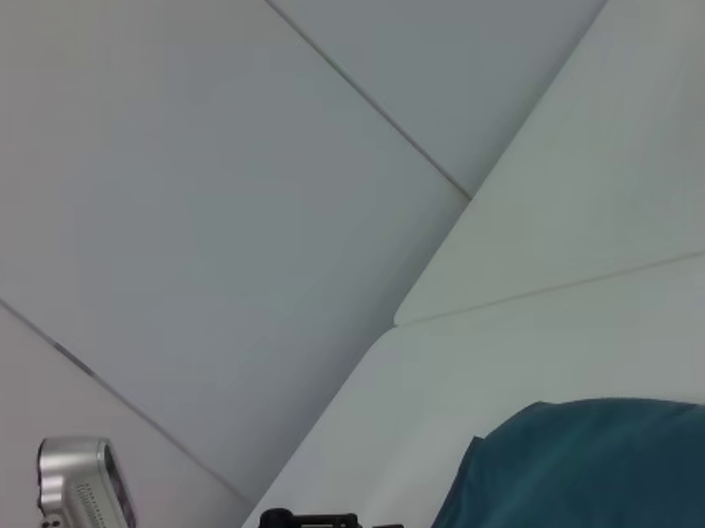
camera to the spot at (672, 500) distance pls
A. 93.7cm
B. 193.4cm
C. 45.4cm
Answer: C
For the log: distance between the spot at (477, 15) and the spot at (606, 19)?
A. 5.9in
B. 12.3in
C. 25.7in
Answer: A
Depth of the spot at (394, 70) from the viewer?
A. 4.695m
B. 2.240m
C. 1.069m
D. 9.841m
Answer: C
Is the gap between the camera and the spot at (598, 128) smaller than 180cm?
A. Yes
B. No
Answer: A
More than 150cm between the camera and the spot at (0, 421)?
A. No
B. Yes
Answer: A
